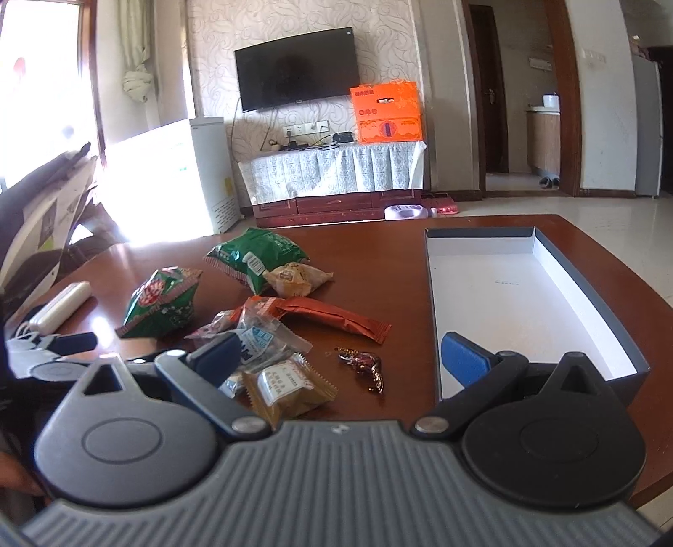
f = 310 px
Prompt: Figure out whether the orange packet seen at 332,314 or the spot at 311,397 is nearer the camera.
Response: the spot at 311,397

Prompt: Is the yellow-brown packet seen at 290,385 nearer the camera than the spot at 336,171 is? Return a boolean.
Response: true

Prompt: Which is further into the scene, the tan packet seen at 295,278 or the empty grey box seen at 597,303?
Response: the tan packet

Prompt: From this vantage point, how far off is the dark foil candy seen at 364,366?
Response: approx. 256 millimetres

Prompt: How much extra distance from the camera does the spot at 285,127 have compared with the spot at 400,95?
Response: approx. 644 millimetres

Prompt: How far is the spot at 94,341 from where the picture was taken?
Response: approx. 248 millimetres

